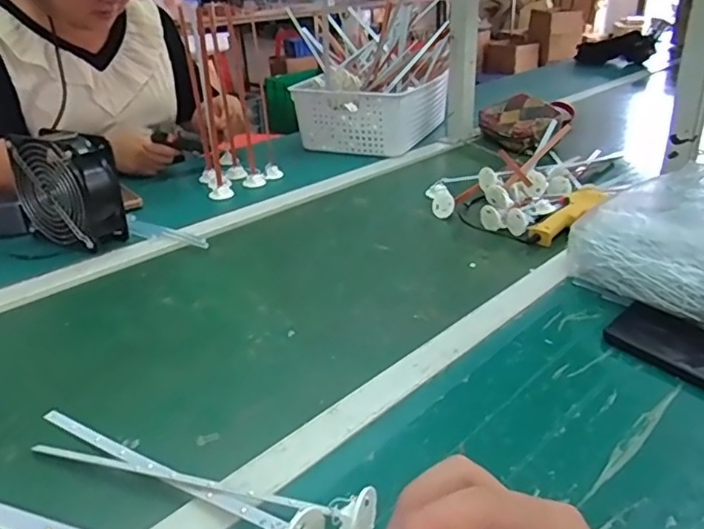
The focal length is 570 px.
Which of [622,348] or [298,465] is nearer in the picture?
[298,465]

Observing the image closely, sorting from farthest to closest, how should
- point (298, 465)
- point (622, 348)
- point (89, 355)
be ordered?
point (89, 355) → point (622, 348) → point (298, 465)

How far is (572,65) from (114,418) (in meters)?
2.14

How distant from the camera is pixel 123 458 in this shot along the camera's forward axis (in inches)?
18.96

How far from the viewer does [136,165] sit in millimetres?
1053

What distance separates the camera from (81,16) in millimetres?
1165

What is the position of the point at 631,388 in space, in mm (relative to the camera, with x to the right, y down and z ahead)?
(262, 115, 521)

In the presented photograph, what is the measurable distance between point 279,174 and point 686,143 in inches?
27.31

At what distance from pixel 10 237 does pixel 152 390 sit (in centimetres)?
46.6

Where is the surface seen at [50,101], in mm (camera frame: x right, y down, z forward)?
(-567, -310, 1106)

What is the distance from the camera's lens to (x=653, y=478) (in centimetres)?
42.6

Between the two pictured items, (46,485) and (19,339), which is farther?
(19,339)

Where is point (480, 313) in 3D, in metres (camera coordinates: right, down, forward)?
(0.142, 0.053, 0.621)

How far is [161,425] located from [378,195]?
55.1 centimetres

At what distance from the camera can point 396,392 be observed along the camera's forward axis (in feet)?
1.73

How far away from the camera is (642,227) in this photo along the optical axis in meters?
0.60

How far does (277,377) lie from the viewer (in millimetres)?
564

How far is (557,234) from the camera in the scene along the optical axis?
2.562 feet

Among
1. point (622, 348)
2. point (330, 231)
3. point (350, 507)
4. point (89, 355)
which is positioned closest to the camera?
point (350, 507)

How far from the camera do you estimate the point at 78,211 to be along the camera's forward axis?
0.78m

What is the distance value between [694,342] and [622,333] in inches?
2.79

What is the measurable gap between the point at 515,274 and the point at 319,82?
70.6cm

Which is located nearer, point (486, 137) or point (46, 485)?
point (46, 485)
